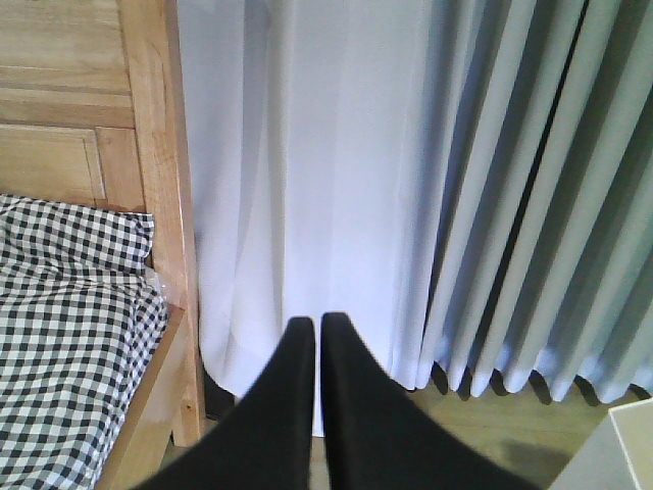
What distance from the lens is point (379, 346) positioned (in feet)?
3.437

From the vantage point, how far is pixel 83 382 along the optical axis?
630 mm

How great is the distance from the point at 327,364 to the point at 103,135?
794 mm

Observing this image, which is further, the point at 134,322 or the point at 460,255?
the point at 460,255

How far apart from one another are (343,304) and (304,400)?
944mm

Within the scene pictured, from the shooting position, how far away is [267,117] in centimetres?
88.0

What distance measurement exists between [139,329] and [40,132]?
1.136 ft

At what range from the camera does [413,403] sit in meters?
0.079

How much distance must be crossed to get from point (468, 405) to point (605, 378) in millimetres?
346

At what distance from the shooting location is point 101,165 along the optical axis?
2.706 feet

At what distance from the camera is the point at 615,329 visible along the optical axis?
1.253 m

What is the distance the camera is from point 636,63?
2.949 ft

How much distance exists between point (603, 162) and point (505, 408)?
674 millimetres

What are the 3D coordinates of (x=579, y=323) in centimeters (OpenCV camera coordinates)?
(61.6, 23.2, 120.3)

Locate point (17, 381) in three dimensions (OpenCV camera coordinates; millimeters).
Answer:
(-365, 191, 622)

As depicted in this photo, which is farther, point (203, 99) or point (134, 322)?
point (203, 99)

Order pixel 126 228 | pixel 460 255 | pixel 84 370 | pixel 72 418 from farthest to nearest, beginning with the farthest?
1. pixel 460 255
2. pixel 126 228
3. pixel 84 370
4. pixel 72 418

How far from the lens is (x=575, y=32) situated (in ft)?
2.896

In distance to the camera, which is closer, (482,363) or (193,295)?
(193,295)

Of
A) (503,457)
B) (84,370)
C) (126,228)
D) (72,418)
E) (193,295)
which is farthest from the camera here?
(503,457)

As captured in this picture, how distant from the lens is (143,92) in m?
0.758

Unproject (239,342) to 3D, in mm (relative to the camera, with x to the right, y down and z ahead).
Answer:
(-155, 236, 1016)

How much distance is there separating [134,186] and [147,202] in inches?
1.33
